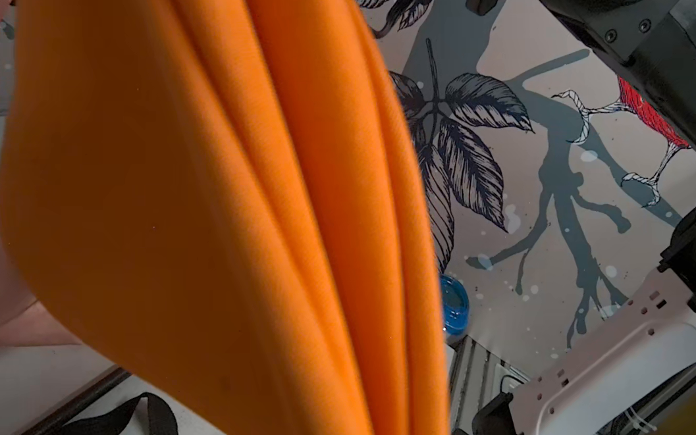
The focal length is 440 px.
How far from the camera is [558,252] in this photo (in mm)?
640

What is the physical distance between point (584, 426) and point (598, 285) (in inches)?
12.95

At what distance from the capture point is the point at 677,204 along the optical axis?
56.1 centimetres

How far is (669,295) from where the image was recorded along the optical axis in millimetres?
322

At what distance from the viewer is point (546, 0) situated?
8.65 inches

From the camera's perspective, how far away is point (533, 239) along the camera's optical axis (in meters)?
0.648

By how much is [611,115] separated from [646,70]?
1.256 feet

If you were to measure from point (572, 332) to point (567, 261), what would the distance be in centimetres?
12.1

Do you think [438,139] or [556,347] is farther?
[556,347]

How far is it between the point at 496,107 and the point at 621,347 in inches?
14.18

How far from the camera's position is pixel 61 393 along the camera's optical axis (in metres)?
0.414

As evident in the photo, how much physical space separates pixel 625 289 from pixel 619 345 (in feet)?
1.118

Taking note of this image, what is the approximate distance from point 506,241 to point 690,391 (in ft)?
1.162

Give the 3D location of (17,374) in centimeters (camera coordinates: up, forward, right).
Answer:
(-12.8, 41.2, -28.2)

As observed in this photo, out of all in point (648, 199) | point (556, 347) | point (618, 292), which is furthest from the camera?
point (556, 347)

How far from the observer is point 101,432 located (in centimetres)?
39.7

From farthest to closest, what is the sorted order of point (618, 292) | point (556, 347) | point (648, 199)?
point (556, 347)
point (618, 292)
point (648, 199)

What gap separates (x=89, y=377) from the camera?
0.434m

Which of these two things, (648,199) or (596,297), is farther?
(596,297)

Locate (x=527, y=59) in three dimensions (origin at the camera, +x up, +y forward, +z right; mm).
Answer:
(194, 568, 239)

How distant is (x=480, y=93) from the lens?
0.606 m

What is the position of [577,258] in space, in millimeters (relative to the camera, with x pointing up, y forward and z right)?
(-58, 633, 348)
